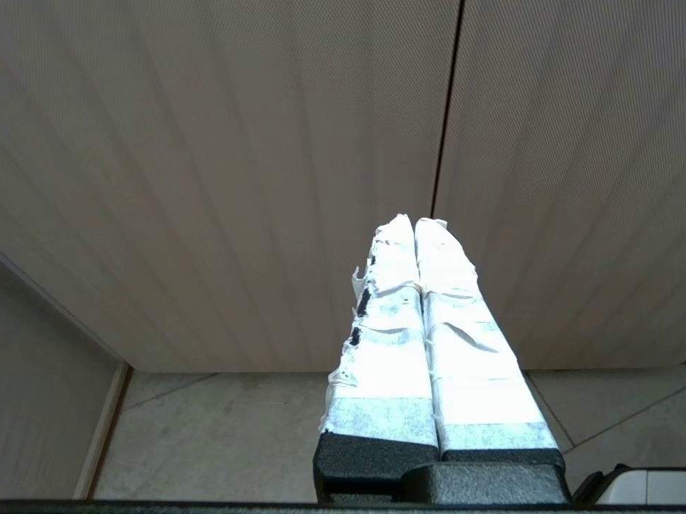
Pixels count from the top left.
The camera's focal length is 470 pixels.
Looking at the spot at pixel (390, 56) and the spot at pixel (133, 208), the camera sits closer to the spot at pixel (390, 56).
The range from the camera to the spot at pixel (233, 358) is 0.68 m.
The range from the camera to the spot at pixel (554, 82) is 0.29 m.
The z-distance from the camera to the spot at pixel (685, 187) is 0.36 m.
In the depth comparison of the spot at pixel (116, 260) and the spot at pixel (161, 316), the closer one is the spot at pixel (116, 260).
